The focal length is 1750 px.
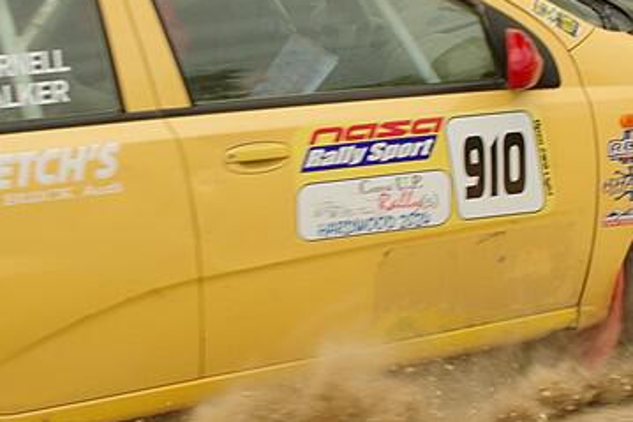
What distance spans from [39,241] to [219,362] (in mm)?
670

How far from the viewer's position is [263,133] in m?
4.93

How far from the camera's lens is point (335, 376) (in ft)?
17.0

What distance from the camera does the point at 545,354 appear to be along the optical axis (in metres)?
5.75

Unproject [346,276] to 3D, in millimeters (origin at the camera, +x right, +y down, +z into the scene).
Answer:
(87, 191, 5116)

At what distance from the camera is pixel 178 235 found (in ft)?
16.0

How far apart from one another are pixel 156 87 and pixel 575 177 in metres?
1.35

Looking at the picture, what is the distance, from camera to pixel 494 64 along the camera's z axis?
5.26 m

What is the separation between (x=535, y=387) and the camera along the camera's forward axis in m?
5.50

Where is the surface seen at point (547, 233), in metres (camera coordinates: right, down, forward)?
(0.71, 0.07, 5.35)

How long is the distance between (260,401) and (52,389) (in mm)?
622

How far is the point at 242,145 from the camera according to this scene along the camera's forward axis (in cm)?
490

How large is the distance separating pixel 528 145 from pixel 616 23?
0.66 metres

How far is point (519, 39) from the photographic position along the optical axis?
525cm

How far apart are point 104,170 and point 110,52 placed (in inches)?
13.2

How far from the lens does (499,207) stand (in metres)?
5.25

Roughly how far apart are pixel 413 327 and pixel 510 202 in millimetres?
475

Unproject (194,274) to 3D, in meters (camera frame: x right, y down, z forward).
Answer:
(-0.34, 0.18, 4.92)
